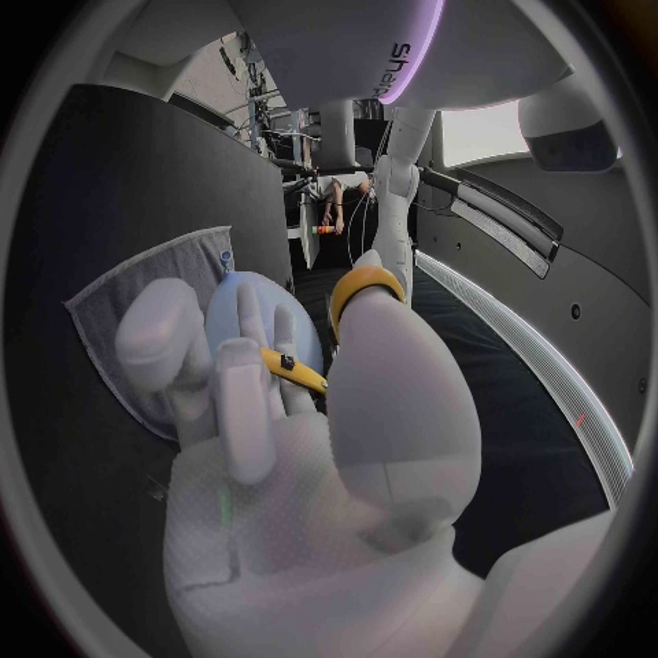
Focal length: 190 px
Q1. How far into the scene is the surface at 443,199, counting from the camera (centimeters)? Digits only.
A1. 185.6

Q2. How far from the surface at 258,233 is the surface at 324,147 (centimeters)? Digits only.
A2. 119.8

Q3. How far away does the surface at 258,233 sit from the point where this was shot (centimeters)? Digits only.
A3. 45.4

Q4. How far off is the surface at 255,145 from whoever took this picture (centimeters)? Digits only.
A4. 103.5

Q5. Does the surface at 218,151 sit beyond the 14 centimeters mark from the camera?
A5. Yes.

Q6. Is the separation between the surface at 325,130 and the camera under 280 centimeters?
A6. Yes.

